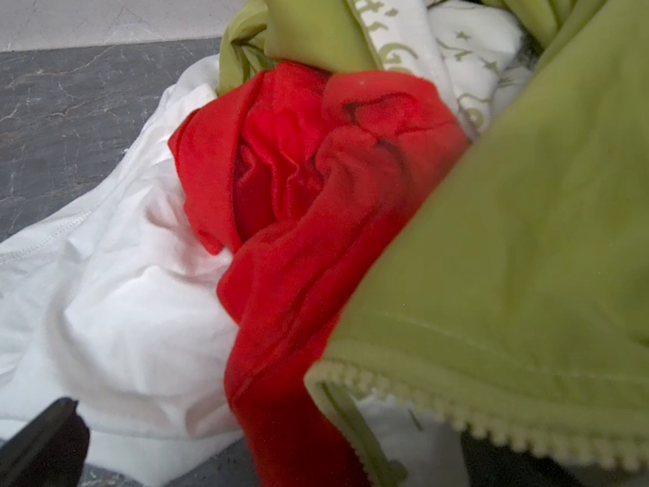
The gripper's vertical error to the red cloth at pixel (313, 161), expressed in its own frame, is 3.0 cm up.
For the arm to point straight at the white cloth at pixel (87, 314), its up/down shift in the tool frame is 3.1 cm down.
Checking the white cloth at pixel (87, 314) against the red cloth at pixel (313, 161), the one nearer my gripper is the red cloth.
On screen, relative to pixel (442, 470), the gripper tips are higher.
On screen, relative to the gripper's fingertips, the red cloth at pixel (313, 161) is higher.
